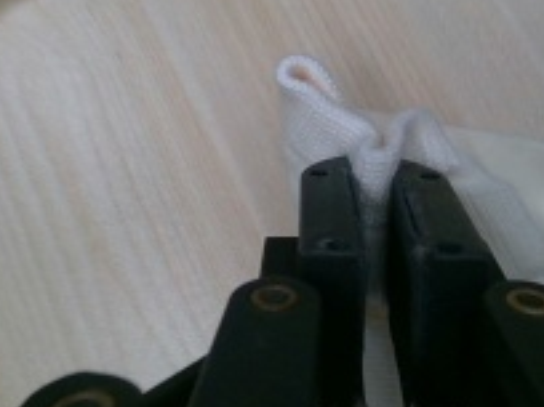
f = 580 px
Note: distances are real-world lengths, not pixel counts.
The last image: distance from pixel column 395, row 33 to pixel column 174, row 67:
57 millimeters.
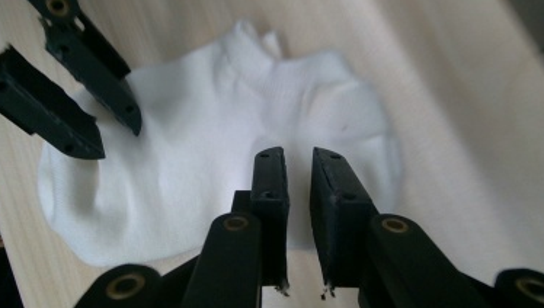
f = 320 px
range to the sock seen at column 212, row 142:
131 millimeters.
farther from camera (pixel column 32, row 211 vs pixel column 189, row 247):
Pixel column 32, row 211.
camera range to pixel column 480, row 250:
132 millimeters.
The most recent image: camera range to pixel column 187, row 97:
142 millimeters.
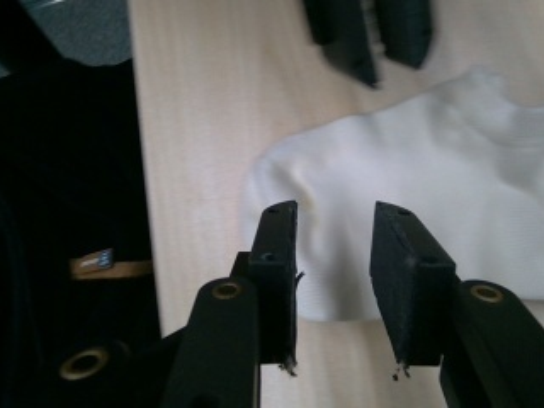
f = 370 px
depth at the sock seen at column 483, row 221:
143 millimeters.
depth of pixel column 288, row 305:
74 millimeters.
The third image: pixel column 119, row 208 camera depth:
278 millimeters.
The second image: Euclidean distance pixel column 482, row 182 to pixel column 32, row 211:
206 millimeters.
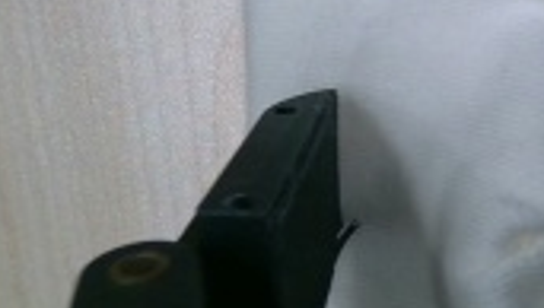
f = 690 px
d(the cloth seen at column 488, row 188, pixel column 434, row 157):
9 millimeters.
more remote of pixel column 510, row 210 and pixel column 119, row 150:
Pixel column 119, row 150.
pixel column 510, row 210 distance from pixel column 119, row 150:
79 millimeters.
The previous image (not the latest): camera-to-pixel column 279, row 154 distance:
169 millimeters.
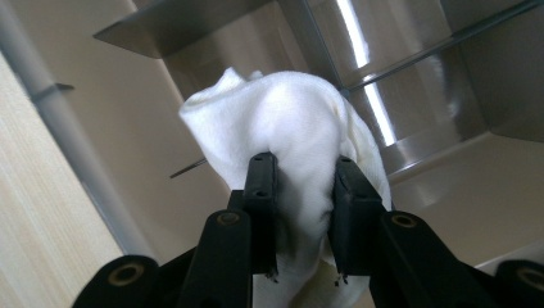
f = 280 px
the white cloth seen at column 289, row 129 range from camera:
93 millimeters.
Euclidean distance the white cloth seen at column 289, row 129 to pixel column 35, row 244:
179 millimeters.
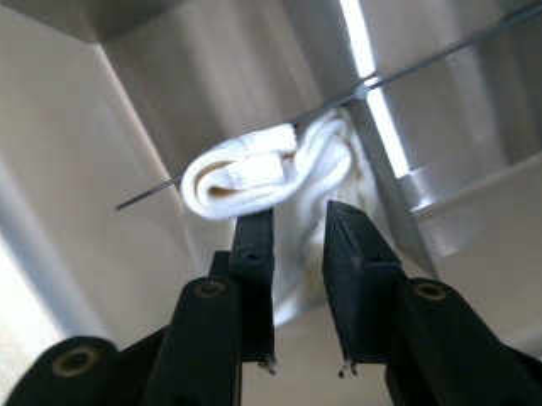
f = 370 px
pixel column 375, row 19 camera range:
140 millimeters.
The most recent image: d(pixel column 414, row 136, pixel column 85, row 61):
126 millimeters.
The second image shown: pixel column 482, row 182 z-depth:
132 millimeters.
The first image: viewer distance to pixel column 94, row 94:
152 millimeters.
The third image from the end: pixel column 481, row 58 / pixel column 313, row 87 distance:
26 millimeters.
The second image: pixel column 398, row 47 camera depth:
137 millimeters.
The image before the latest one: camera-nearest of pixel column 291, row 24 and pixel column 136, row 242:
Pixel column 136, row 242.
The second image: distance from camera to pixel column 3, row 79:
90 millimeters.
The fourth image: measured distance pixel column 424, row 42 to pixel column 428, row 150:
15 millimeters.
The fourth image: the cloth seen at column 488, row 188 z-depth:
86 millimeters.
